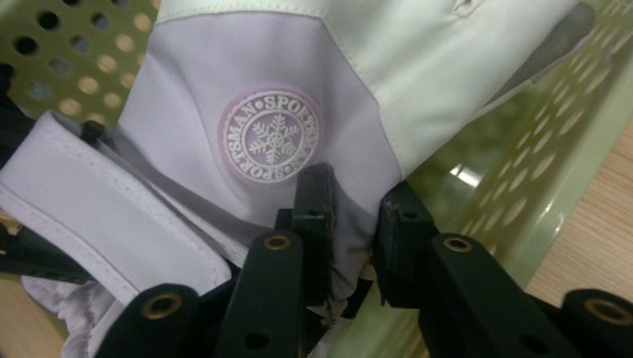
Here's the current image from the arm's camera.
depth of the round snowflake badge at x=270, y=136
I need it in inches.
3.5 inches or so.

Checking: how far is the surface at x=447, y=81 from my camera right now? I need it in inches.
That's 3.1 inches.

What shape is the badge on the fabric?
Round, like a circle

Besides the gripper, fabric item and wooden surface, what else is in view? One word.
Basket

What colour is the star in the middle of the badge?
It's a white snowflake in the middle of the badge, not a star.

